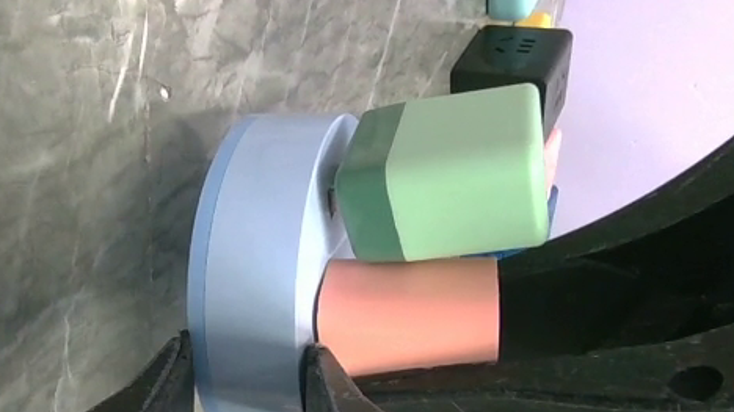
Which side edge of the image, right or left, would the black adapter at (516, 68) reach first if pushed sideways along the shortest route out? Right.
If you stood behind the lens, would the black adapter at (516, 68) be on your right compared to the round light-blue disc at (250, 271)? Yes.
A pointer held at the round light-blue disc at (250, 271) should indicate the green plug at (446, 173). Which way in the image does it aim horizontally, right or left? Right.
